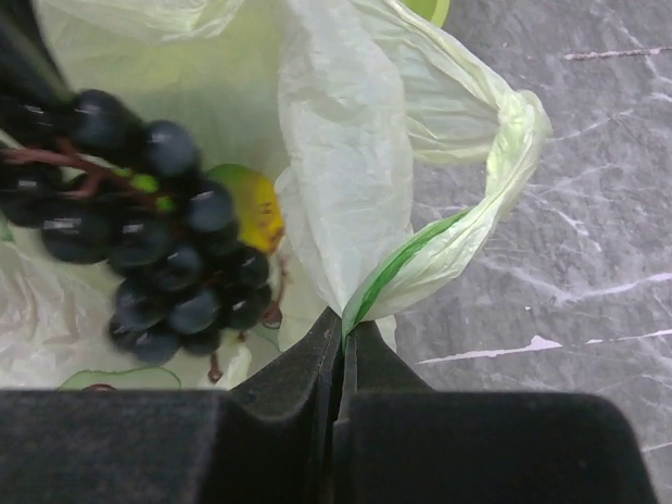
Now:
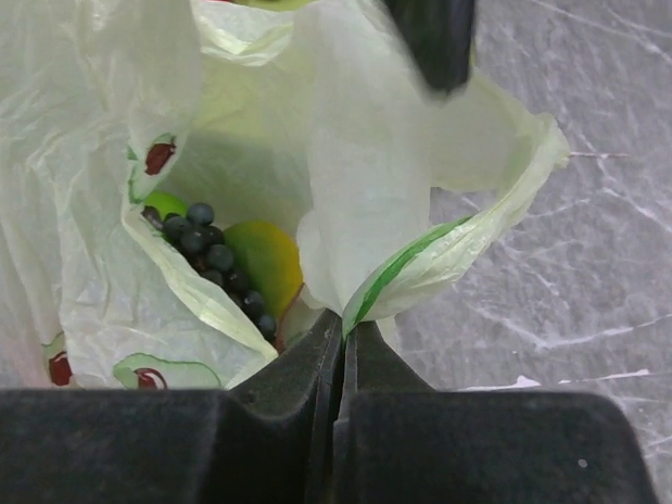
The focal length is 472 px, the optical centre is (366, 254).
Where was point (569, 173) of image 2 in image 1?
[604, 80]
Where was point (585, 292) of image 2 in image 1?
[625, 229]
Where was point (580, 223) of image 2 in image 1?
[619, 142]
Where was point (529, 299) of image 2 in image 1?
[547, 242]
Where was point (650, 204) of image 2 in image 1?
out of view
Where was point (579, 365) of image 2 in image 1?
[614, 320]
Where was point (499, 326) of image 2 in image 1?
[509, 277]
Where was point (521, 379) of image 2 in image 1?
[537, 340]
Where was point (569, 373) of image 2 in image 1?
[601, 330]
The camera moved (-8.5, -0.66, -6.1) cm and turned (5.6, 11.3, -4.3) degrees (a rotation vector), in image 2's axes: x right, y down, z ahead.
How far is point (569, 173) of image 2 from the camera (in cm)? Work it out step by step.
Match in image 1: (604, 80)
Lens distortion: small
Without the rotation = (604, 80) rotated by (-5.6, -11.3, 4.3) degrees = (501, 155)
Parallax in x = 501 − 569 = -68 px
Pixels from centre = 501 − 366 = 135 px
Depth = (focal length × move right − pixels from centre × move ahead) / parallax = (472 × (-8.5) − 135 × (-6.1)) / (-68) = (-4012 − (-823.5)) / (-68) = -3188.5 / (-68) = 46.9 cm
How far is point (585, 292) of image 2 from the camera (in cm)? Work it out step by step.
Match in image 1: (625, 229)
Lens distortion: small
Without the rotation = (625, 229) rotated by (-5.6, -11.3, 4.3) degrees = (514, 290)
Parallax in x = 514 − 585 = -71 px
Pixels from centre = 514 − 366 = 148 px
Depth = (focal length × move right − pixels from centre × move ahead) / parallax = (472 × (-8.5) − 148 × (-6.1)) / (-71) = (-4012 − (-902.8)) / (-71) = -3109.2 / (-71) = 43.8 cm
